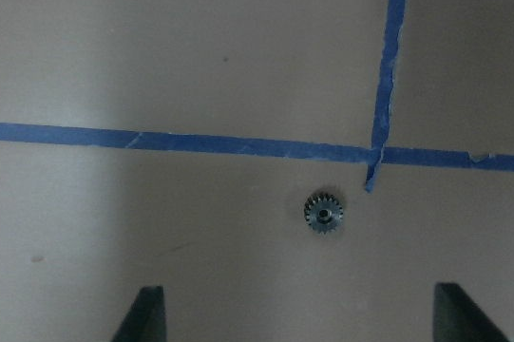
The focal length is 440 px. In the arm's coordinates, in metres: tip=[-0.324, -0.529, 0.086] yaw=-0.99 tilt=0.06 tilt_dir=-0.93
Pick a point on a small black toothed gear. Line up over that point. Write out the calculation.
Small black toothed gear: pixel (323, 212)
Going straight down, the gripper lands at: (273, 215)
Gap right in the picture ≈ 0.029 m
Gap up in the picture ≈ 0.002 m
Picture right, in the arm's axes = (cos(yaw), sin(yaw)) = (cos(-0.99), sin(-0.99)) = (0.549, -0.836)
Picture up, in the arm's axes = (-sin(yaw), cos(yaw)) = (0.836, 0.549)
Move = gap right × picture right + gap up × picture up = 0.029 × (0.549, -0.836) + 0.002 × (0.836, 0.549) = (0.018, -0.023) m
Goal = tip + move = (-0.324, -0.529) + (0.018, -0.023) = (-0.306, -0.552) m
Distance to move = √(0.018² + (-0.023)²) = 0.029 m
Lined up before moving (within 0.02 m)? 0.029 ≥ 0.02, so no
